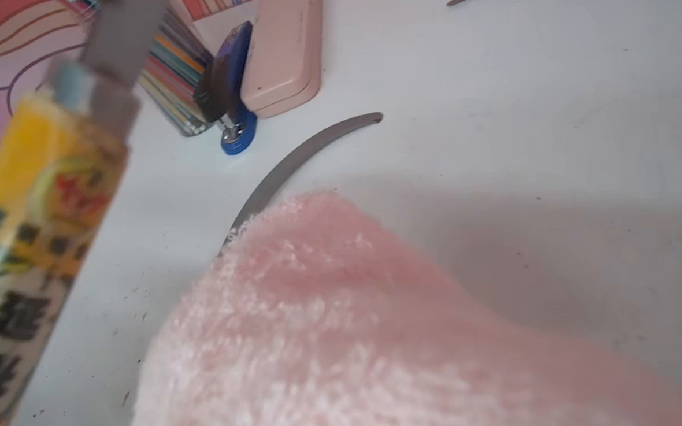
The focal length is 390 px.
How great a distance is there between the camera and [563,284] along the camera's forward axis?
0.21 m

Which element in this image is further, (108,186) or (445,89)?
(445,89)

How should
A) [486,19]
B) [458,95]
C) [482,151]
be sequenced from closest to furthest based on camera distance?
[482,151] → [458,95] → [486,19]

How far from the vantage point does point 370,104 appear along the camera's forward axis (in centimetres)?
32.9

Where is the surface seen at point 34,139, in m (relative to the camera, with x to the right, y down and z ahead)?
(-0.050, -0.011, 0.056)

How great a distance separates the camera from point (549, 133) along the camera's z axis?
254mm

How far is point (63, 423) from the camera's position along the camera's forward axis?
11.07 inches

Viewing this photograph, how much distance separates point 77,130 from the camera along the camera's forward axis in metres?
0.06

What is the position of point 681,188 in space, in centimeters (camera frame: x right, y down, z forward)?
(15.4, -0.9, 21.4)

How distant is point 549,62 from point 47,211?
0.30 metres

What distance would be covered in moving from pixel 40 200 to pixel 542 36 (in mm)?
316

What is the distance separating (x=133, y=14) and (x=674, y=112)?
0.26 meters

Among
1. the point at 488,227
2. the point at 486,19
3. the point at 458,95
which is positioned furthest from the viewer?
the point at 486,19

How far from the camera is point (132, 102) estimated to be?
6.8 centimetres

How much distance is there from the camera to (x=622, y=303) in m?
0.20

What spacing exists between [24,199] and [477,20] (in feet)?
1.11

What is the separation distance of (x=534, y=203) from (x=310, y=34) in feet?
0.80

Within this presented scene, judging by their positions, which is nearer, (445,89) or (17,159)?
(17,159)

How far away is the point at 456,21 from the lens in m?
0.34

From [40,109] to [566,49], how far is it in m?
0.30

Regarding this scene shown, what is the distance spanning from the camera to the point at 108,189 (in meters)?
0.07

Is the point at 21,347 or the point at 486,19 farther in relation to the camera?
the point at 486,19

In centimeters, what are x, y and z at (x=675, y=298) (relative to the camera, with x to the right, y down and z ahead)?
(13.8, 3.5, 19.1)
